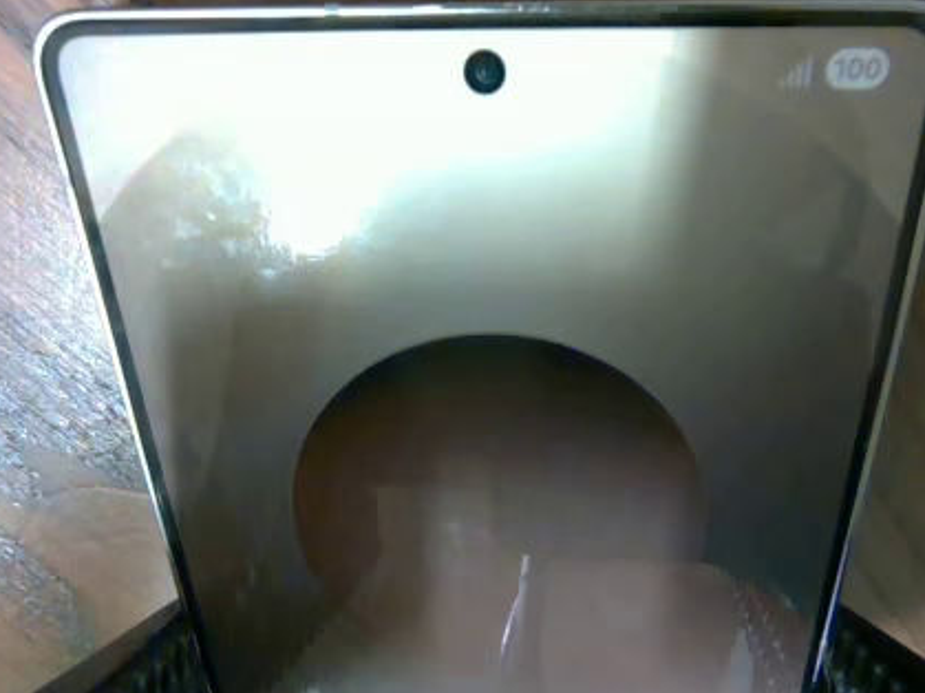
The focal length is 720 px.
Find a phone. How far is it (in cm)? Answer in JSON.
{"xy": [502, 239], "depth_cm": 6.9}
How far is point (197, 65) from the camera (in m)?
0.064
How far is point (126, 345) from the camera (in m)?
0.076
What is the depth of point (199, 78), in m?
0.064
